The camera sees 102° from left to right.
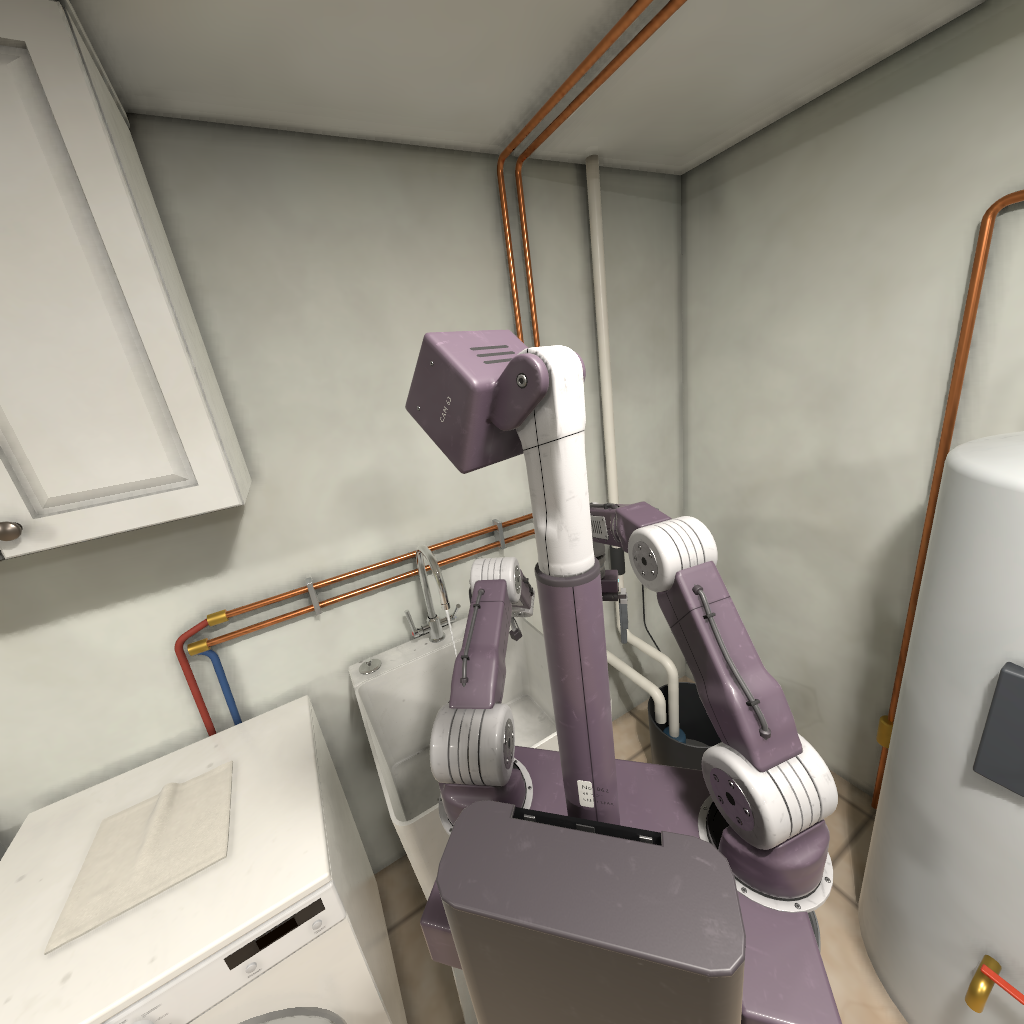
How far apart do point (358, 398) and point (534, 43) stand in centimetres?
82.9

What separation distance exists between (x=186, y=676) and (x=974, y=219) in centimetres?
219.3

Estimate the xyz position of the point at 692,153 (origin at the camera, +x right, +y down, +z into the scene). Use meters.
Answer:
(0.590, -1.173, 1.355)

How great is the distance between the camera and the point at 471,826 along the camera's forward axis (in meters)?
0.369

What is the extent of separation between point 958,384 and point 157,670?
6.970 ft

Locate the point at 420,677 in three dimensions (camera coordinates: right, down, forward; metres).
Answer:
(-0.284, 0.515, 1.288)

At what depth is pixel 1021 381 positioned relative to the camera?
96.0 cm

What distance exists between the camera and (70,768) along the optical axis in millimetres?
1006

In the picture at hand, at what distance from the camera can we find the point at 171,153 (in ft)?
2.846

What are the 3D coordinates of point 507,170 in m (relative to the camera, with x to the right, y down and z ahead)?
(-0.013, -0.996, 1.208)

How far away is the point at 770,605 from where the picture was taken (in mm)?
1668

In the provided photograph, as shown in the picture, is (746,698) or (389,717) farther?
(389,717)

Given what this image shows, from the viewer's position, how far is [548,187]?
1279mm

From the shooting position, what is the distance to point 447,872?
337 millimetres

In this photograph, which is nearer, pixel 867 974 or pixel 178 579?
pixel 178 579

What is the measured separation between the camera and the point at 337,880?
0.794 m

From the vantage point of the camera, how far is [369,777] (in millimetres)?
1413

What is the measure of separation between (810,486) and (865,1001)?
1398 mm

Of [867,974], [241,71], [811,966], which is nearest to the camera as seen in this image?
[811,966]

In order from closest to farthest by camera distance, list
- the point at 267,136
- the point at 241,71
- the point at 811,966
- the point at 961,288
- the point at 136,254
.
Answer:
the point at 811,966 < the point at 136,254 < the point at 241,71 < the point at 267,136 < the point at 961,288

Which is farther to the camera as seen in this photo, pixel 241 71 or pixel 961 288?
pixel 961 288

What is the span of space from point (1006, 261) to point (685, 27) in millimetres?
872

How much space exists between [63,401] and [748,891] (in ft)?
3.795
